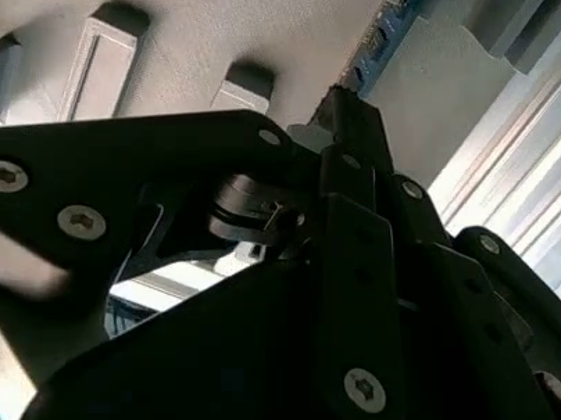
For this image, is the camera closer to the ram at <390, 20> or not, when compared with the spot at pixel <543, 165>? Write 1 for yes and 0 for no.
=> 1
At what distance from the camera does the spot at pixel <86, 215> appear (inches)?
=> 3.2
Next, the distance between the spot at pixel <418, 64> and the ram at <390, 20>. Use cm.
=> 2.9
